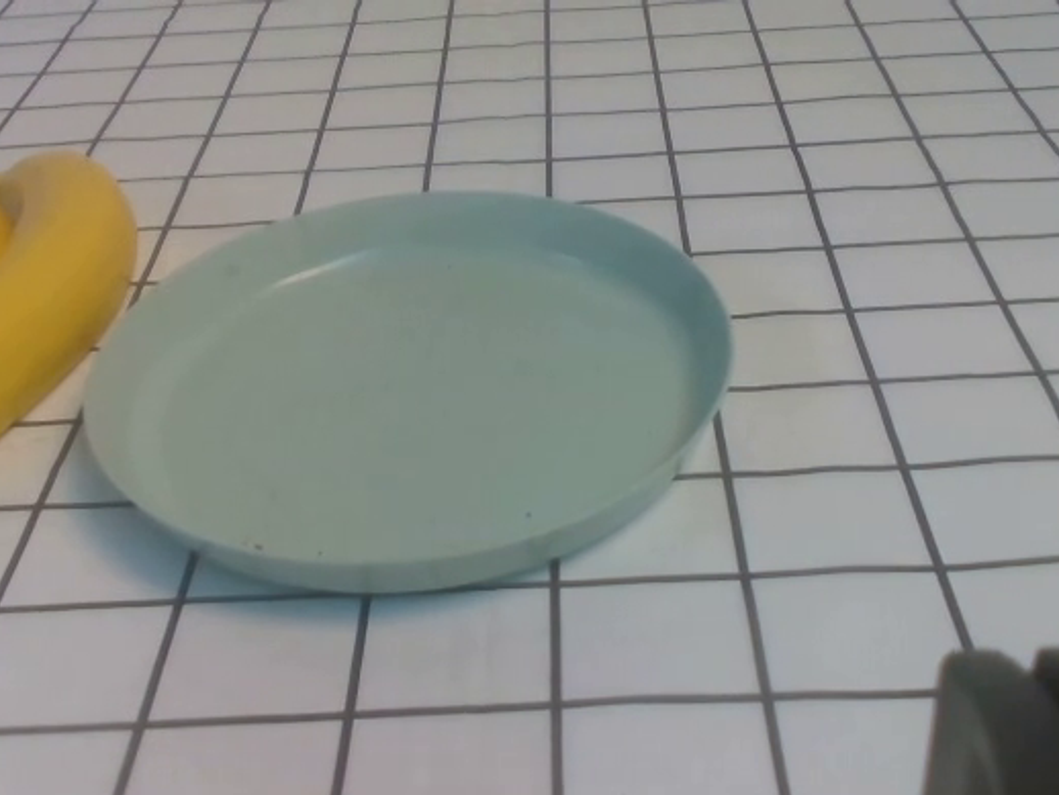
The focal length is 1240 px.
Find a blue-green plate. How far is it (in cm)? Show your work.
Position in the image: (401, 391)
Opposite edges: (85, 423), (730, 364)
Span in pixels = √((730 - 85)² + (423 - 364)²) = 648 px
Actual span ≈ 19.4 cm
Depth = focal length · actual span / span in pixels = 1240 · 19.4 / 648 = 37.1 cm
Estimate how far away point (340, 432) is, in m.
0.385
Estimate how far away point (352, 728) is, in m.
0.297
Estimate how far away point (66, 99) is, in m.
0.620
